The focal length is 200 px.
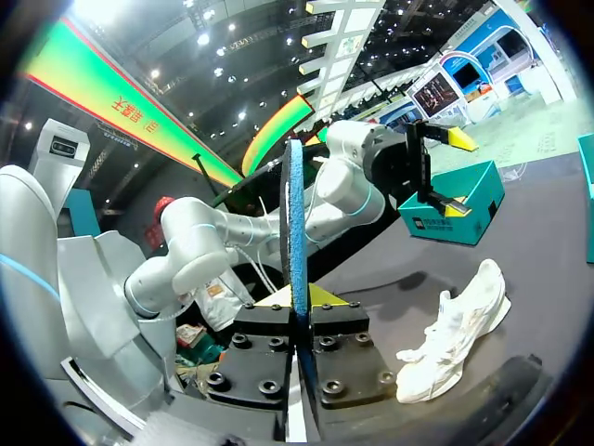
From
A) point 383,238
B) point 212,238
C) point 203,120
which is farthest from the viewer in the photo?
point 203,120

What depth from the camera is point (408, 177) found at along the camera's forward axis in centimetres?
27.4

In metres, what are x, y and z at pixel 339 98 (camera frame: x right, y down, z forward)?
(1.463, -4.463, 6.605)

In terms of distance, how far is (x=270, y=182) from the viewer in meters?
2.77

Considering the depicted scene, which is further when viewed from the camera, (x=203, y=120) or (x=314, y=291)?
(x=203, y=120)

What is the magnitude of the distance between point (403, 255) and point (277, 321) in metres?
0.74

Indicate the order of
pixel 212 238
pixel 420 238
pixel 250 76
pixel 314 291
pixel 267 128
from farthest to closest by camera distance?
pixel 267 128 > pixel 250 76 > pixel 420 238 > pixel 212 238 > pixel 314 291

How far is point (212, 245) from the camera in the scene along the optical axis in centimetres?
36.3

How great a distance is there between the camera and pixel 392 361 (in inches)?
11.76

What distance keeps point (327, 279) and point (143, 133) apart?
639.1 centimetres

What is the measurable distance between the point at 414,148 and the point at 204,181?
22.147 ft

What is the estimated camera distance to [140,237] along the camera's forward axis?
5079mm

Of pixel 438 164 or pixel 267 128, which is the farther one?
pixel 267 128

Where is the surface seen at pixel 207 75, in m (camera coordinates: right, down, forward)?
(-2.651, -3.908, 4.073)

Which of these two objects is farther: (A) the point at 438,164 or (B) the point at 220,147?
(B) the point at 220,147

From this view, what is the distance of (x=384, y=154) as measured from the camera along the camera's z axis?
25.4 centimetres

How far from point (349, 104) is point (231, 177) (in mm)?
5273

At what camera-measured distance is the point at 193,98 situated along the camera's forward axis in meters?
4.43

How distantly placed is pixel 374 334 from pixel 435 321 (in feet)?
0.55

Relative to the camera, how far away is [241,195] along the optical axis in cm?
274.5

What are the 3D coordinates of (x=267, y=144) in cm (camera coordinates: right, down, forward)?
(-114.0, -236.5, 632.6)

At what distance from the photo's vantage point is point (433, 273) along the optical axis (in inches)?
18.19

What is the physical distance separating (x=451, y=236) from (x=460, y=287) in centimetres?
21.6
